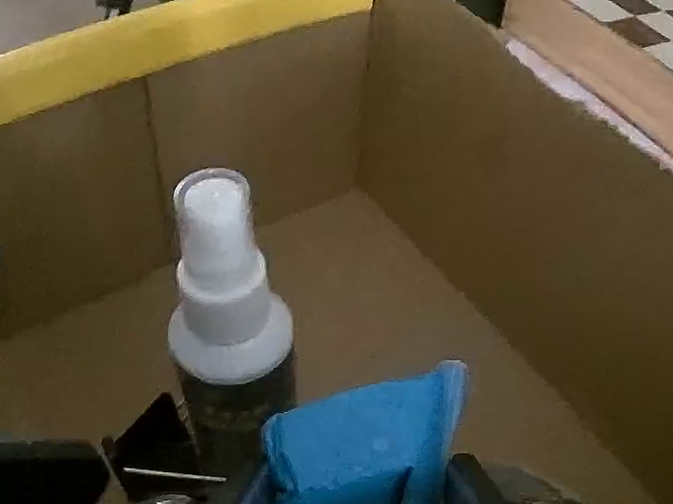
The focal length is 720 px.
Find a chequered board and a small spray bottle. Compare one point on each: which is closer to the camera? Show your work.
Chequered board: at (665, 15), depth ≈ 39.7 cm
Small spray bottle: at (228, 332), depth ≈ 17.2 cm
Depths: 17.2 < 39.7
Answer: small spray bottle
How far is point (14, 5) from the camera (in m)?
2.02
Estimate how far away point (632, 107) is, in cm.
37.8
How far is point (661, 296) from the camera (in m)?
0.20
